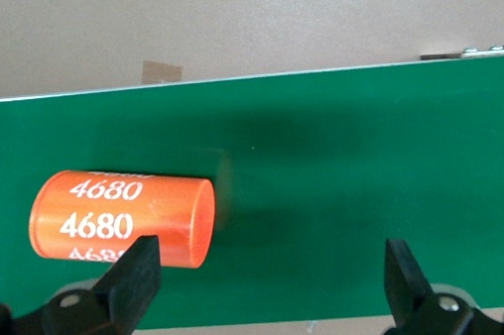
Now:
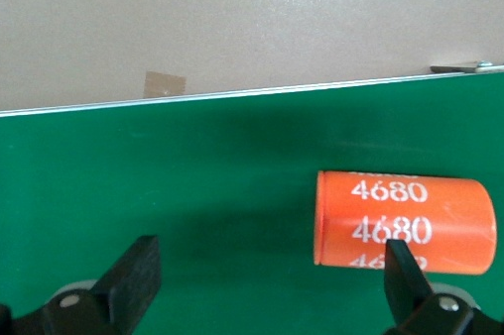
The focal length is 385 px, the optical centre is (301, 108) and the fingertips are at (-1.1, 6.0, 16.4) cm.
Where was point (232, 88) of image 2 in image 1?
[227, 76]
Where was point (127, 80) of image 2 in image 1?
[125, 69]
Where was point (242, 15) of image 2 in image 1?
[237, 6]
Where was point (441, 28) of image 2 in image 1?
[431, 17]
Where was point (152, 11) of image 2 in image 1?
[149, 2]
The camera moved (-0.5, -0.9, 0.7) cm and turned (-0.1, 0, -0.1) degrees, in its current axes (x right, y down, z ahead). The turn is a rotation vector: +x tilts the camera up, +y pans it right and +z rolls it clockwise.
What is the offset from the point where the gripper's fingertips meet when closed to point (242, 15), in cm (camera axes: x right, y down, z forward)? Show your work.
In image 1: (237, 6)
Lens distortion: small
Corrected for the turn = (237, 6) rotated by (0.1, 0, 0.1) degrees = (237, 5)
Parallax in y = 5 − 15 = -10 px
Pixels from centre = 5 − 108 = -103 px
Depth = (focal length × move down − pixels from centre × move ahead) ÷ parallax = (385 × (-0.9) − (-103) × 0.7) ÷ (-10) = (-346.5 − (-72.1)) ÷ (-10) = -274.4 ÷ (-10) = 27.4 cm
Right of the camera = (x − centre x) × depth ÷ focal length = (242 − 301) × 27.4 ÷ 385 = -4.2 cm
Down from the camera = (y − centre y) × depth ÷ focal length = (15 − 108) × 27.4 ÷ 385 = -6.6 cm
Offset = (right, down, depth) − fingertips = (-4.2, -6.6, 27.4) − (-1.1, 6.0, 16.4) = (-3.1, -12.6, 11.0) cm
If I closed now, would that point be between the fingertips? no
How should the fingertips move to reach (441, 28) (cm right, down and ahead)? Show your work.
In image 1: (431, 17)
Lens distortion: small
Corrected for the turn = (431, 17) rotated by (0.1, 0, 0.1) degrees = (431, 17)
Parallax in y = 17 − 28 = -11 px
Pixels from centre = 17 − 108 = -91 px
Depth = (focal length × move down − pixels from centre × move ahead) ÷ parallax = (385 × (-0.9) − (-91) × 0.7) ÷ (-11) = (-346.5 − (-63.7)) ÷ (-11) = -282.8 ÷ (-11) = 25.7 cm
Right of the camera = (x − centre x) × depth ÷ focal length = (441 − 301) × 25.7 ÷ 385 = 9.3 cm
Down from the camera = (y − centre y) × depth ÷ focal length = (28 − 108) × 25.7 ÷ 385 = -5.3 cm
Offset = (right, down, depth) − fingertips = (9.3, -5.3, 25.7) − (-1.1, 6.0, 16.4) = (10.4, -11.3, 9.3) cm
If I closed now, would that point be between the fingertips? no
